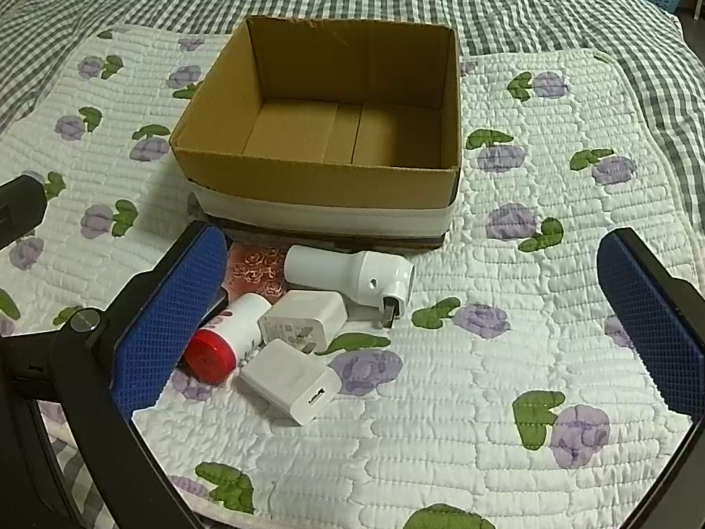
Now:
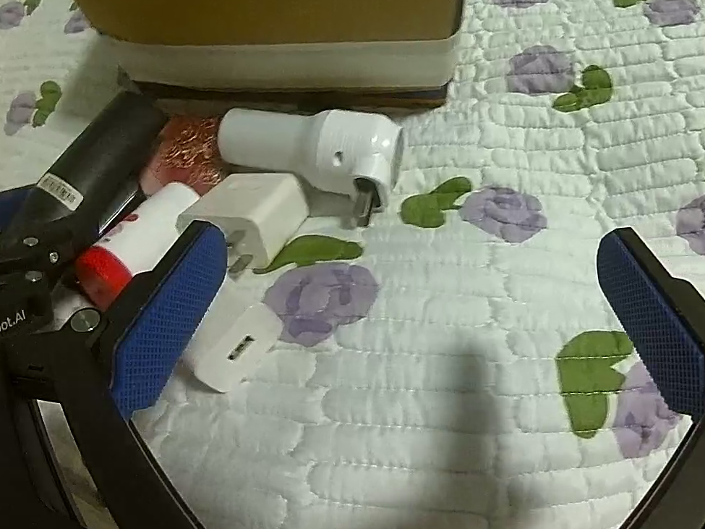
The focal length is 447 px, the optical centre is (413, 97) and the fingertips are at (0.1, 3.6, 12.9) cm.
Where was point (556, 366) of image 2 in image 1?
[512, 409]
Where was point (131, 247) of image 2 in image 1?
[230, 334]
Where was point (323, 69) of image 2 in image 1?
[359, 223]
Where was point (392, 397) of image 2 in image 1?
[414, 423]
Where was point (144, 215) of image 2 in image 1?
[236, 313]
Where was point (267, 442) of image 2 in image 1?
[336, 451]
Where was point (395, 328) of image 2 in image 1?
[414, 386]
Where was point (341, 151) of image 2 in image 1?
[375, 279]
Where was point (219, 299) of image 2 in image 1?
[301, 368]
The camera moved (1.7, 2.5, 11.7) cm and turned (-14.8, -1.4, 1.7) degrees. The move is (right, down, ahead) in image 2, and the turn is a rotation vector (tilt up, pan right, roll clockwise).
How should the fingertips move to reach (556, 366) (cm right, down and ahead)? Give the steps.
Same point in image 1: (512, 409)
Lens distortion: too large to triangulate
Depth ≈ 13.3 cm
Right of the camera ≈ 5.1 cm
Down from the camera ≈ 9.6 cm
Offset = (right, down, depth) − fingertips = (5.1, 9.6, 13.3) − (0.1, 3.6, 12.9) = (5.0, 6.0, 0.4) cm
Between the fingers? no
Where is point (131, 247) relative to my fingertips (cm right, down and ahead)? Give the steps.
Same point in image 1: (230, 334)
Lens distortion: too large to triangulate
Depth ≈ 16.4 cm
Right of the camera ≈ -12.7 cm
Down from the camera ≈ 6.7 cm
Offset = (right, down, depth) − fingertips = (-12.7, 6.7, 16.4) − (0.1, 3.6, 12.9) = (-12.8, 3.1, 3.5) cm
Between the fingers? no
